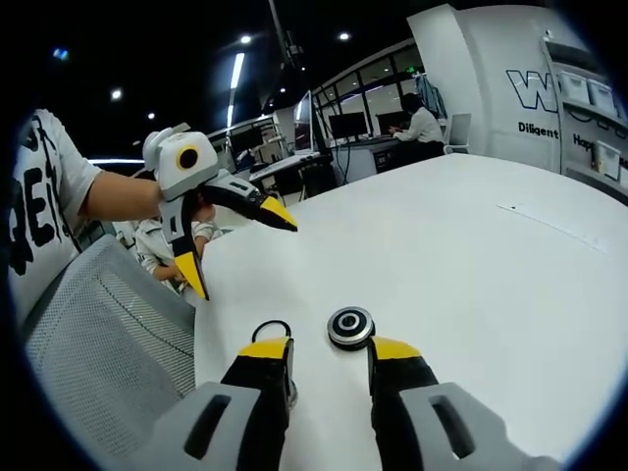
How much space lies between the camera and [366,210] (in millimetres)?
443

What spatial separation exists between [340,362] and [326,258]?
176mm

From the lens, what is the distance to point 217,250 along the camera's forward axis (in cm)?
45.4

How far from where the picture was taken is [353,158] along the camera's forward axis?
2167mm

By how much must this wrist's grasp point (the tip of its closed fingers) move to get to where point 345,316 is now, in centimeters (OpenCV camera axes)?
(1.7, 0.8, 5.7)

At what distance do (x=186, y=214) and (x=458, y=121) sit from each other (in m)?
2.333

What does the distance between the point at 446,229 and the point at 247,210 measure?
0.986 ft

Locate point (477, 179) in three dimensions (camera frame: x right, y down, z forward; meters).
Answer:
(0.454, -0.182, 0.467)

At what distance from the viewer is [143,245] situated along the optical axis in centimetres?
69.3

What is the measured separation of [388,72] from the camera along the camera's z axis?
266.2 centimetres

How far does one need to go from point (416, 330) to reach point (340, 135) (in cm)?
263.6

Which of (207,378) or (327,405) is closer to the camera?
(327,405)

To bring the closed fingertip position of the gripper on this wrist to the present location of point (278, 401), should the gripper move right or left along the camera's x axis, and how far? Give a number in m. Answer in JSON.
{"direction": "left", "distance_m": 0.021}

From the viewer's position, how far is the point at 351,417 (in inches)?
4.40

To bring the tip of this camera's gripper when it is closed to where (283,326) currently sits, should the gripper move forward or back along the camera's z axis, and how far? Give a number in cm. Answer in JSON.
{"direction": "forward", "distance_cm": 9.0}

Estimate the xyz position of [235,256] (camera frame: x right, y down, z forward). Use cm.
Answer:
(-17.9, 3.2, 40.1)

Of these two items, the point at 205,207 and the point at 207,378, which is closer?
the point at 207,378

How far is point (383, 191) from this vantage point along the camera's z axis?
525mm

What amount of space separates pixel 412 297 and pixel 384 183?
462 mm

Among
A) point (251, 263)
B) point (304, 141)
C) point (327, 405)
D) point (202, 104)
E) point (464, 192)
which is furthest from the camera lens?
point (202, 104)

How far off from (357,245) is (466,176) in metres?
0.472

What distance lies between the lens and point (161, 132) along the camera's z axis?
164mm

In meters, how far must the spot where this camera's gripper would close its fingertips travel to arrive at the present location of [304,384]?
0.068

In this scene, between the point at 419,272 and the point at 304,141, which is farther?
the point at 304,141

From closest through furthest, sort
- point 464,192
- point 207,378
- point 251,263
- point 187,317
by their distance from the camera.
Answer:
point 207,378 < point 187,317 < point 251,263 < point 464,192

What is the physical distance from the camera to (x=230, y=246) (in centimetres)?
45.7

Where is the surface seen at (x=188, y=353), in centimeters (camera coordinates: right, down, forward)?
(-18.1, 15.2, 20.7)
